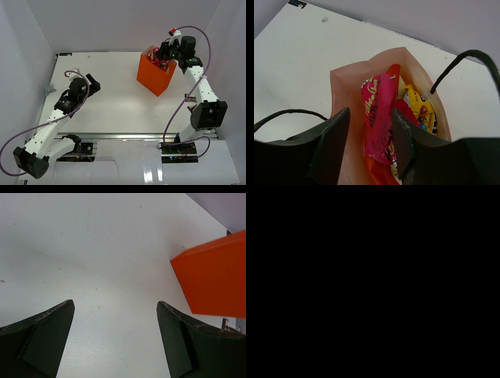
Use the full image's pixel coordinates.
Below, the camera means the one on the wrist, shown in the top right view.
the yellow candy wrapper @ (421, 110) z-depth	0.19 m
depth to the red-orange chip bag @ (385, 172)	0.19 m
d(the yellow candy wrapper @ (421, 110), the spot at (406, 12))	0.37 m
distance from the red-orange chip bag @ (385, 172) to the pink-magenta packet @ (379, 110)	0.08 m
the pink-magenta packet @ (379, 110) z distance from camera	0.18 m
